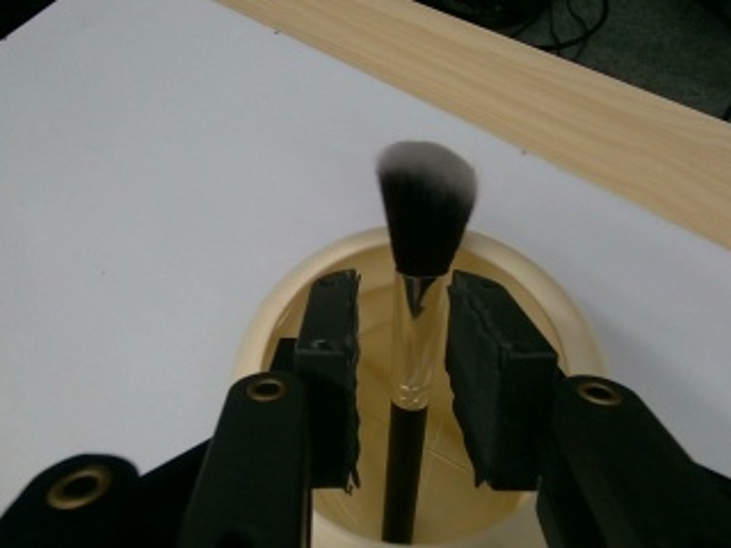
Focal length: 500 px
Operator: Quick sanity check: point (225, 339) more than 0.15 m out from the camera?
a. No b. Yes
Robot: b. Yes
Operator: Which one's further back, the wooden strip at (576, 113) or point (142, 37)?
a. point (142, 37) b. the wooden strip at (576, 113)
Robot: a. point (142, 37)
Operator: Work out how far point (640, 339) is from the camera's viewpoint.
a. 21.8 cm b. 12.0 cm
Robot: a. 21.8 cm
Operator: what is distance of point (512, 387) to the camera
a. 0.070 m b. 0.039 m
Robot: a. 0.070 m
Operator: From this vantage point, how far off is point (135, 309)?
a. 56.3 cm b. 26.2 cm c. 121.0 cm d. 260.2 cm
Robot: b. 26.2 cm
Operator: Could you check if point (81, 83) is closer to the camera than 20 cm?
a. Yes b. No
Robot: b. No
